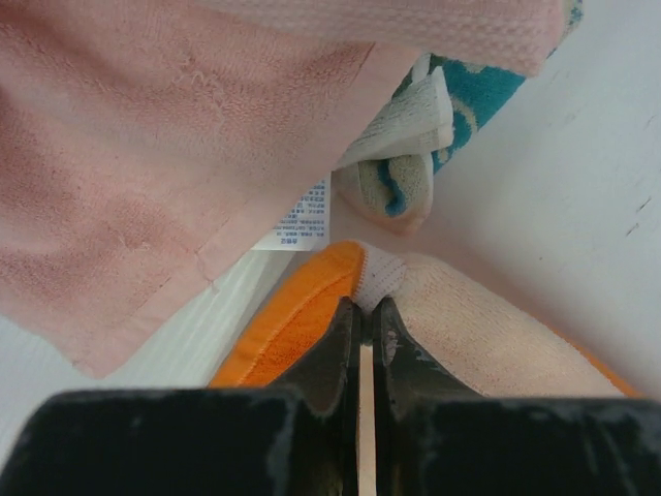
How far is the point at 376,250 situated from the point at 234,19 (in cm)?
8.9

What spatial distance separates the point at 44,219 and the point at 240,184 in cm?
8.1

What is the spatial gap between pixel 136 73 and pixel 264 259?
104 mm

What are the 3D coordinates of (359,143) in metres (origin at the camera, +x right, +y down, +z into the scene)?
(0.012, -0.043, 0.181)

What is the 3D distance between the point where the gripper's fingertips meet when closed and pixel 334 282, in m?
0.04

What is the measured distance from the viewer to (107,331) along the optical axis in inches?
8.57

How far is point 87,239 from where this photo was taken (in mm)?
194

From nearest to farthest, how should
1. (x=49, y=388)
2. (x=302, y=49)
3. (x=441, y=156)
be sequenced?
(x=302, y=49), (x=441, y=156), (x=49, y=388)

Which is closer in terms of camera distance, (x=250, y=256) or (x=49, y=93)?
(x=49, y=93)

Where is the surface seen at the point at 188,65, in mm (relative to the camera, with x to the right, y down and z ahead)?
(-45, -58, 147)

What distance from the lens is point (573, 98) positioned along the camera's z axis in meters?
0.23

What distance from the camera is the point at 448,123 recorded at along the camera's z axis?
188 mm

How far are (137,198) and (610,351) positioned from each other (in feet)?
1.00

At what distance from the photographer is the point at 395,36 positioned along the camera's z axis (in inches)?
4.92

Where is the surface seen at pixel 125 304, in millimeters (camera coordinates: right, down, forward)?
(-92, 26, 212)

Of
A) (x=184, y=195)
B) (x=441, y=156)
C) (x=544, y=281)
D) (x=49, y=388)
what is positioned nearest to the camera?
(x=184, y=195)

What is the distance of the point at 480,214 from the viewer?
23.9 cm

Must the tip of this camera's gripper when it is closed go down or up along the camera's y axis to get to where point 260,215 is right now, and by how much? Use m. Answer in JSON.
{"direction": "up", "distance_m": 0.032}

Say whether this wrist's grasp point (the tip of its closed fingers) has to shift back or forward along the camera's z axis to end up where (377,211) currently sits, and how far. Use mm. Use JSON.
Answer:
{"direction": "forward", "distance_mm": 64}

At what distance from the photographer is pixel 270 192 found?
0.17 m

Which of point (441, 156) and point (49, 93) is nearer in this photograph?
point (49, 93)

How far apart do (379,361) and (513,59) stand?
0.09 m

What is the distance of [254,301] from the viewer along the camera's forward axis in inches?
9.22

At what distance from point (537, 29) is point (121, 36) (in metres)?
0.12

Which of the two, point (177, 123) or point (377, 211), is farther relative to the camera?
point (377, 211)

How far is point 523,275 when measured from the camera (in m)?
0.26

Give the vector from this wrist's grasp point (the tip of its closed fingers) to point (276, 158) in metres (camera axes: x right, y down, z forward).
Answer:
(-0.031, -0.050, 0.009)
